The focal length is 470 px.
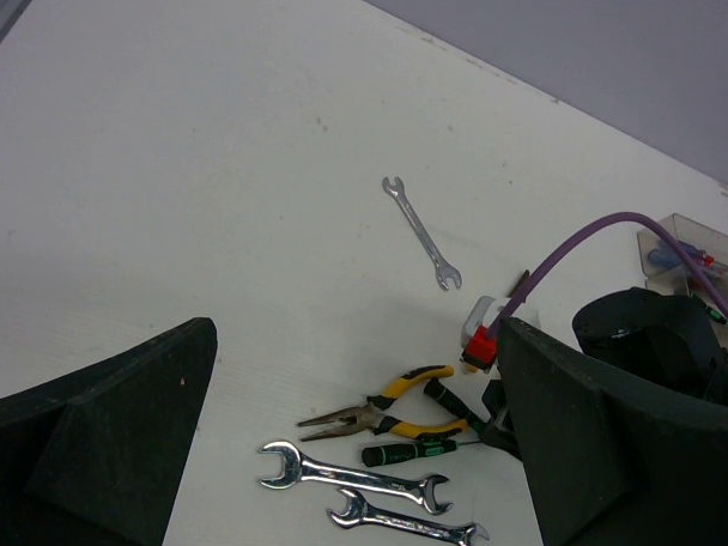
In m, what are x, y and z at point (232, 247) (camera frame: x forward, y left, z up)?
(0.437, 0.121, 0.024)

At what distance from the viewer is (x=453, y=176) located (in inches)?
22.84

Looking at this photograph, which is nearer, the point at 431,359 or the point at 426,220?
the point at 431,359

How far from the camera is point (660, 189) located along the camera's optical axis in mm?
754

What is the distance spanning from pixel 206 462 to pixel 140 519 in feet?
0.94

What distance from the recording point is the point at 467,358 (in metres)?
0.34

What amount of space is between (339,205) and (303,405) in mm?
210

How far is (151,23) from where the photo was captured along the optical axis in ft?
1.62

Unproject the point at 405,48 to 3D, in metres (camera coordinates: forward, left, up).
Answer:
(0.633, -0.056, 0.305)

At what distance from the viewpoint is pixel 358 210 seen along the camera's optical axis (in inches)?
19.93

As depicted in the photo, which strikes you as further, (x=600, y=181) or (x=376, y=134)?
(x=600, y=181)

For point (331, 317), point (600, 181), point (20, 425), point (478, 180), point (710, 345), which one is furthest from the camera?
point (600, 181)

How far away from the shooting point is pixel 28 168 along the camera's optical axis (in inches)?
15.51

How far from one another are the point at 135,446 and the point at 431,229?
18.13 inches

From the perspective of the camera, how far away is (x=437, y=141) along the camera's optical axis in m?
0.59

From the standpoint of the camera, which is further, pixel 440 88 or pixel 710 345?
pixel 440 88

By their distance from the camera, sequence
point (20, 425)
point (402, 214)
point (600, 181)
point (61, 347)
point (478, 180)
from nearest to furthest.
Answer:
point (20, 425) → point (61, 347) → point (402, 214) → point (478, 180) → point (600, 181)

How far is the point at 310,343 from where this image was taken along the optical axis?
1.414 feet

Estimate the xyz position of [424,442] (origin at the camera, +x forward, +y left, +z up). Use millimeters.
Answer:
(430, -56, -157)

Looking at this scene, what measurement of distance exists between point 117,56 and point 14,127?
121 mm

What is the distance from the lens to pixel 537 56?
678 millimetres

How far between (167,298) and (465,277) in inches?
12.23

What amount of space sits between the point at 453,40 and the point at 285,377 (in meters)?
0.54
